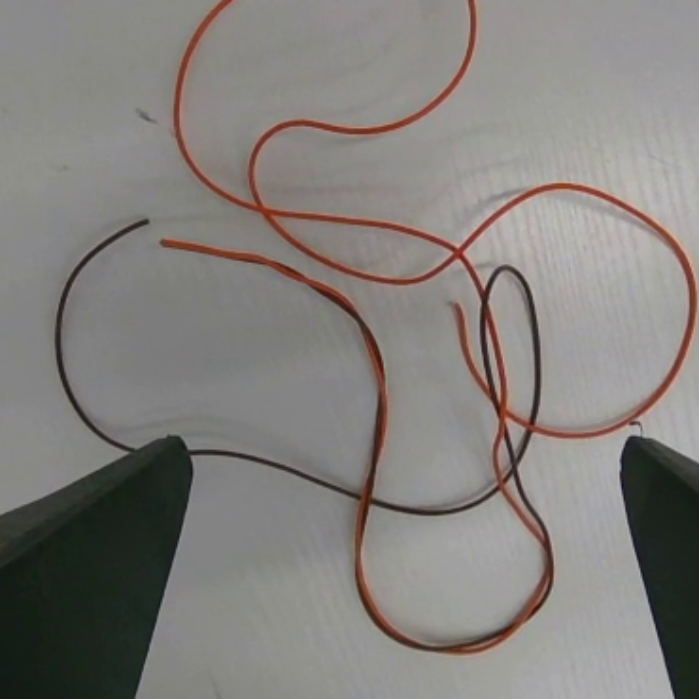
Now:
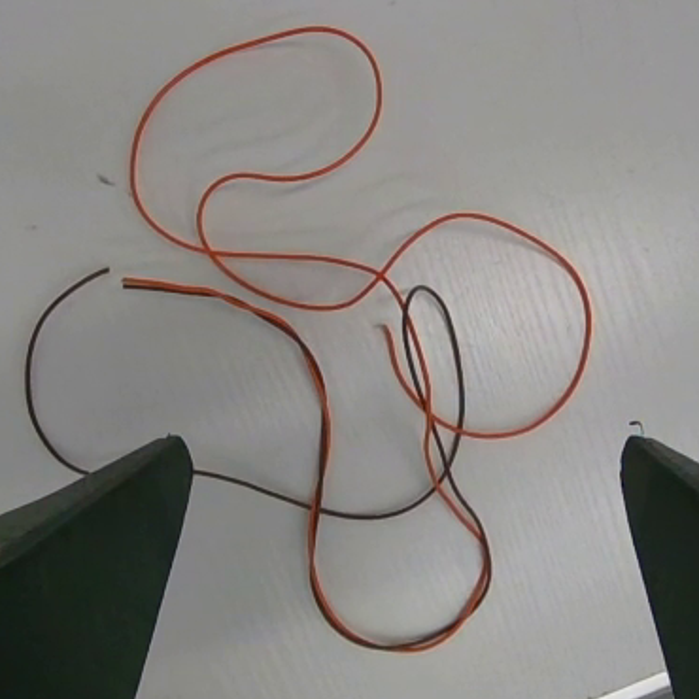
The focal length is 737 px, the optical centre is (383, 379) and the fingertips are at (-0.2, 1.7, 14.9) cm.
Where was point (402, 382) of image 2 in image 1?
[471, 368]
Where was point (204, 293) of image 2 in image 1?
[252, 260]
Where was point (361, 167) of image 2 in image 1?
[444, 117]
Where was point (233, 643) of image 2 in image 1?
[269, 628]
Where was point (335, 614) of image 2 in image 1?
[379, 611]
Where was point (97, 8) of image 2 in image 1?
out of view
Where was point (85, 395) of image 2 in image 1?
[121, 362]
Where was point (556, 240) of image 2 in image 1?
[666, 217]
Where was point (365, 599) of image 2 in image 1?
[413, 597]
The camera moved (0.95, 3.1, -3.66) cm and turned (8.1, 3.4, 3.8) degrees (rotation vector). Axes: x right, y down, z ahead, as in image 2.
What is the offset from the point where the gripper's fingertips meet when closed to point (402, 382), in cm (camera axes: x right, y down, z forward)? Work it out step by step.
Match in image 1: (471, 368)
Lens distortion: small
Without the rotation = (471, 368) rotated by (-8.1, -3.4, -3.8) degrees = (430, 468)
Shift in y = 468 − 382 = 86 px
Pixels from centre = 468 − 379 = 89 px
Depth = (focal length × move down − pixels from centre × move ahead) ÷ shift = (737 × 3.1 − 89 × (-3.66)) ÷ 86 = (2284.7 − (-325.74)) ÷ 86 = 2610.44 ÷ 86 = 30.4 cm
Right of the camera = (x − centre x) × depth ÷ focal length = (402 − 383) × 30.4 ÷ 737 = 0.8 cm
Down from the camera = (y − centre y) × depth ÷ focal length = (382 − 379) × 30.4 ÷ 737 = 0.1 cm
Offset = (right, down, depth) − fingertips = (0.8, 0.1, 30.4) − (-0.2, 1.7, 14.9) = (1.0, -1.6, 15.5) cm
Between the fingers? no
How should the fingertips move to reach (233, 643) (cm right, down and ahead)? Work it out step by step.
Match in image 1: (269, 628)
Lens distortion: small
Without the rotation = (269, 628) rotated by (-8.1, -3.4, -3.8) degrees = (237, 763)
Shift in y = 763 − 643 = 120 px
Pixels from centre = 763 − 379 = 384 px
Depth = (focal length × move down − pixels from centre × move ahead) ÷ shift = (737 × 3.1 − 384 × (-3.66)) ÷ 120 = (2284.7 − (-1405.44)) ÷ 120 = 3690.14 ÷ 120 = 30.8 cm
Right of the camera = (x − centre x) × depth ÷ focal length = (233 − 383) × 30.8 ÷ 737 = -6.3 cm
Down from the camera = (y − centre y) × depth ÷ focal length = (643 − 379) × 30.8 ÷ 737 = 11.0 cm
Offset = (right, down, depth) − fingertips = (-6.3, 11.0, 30.8) − (-0.2, 1.7, 14.9) = (-6.1, 9.3, 15.9) cm
Between the fingers? no
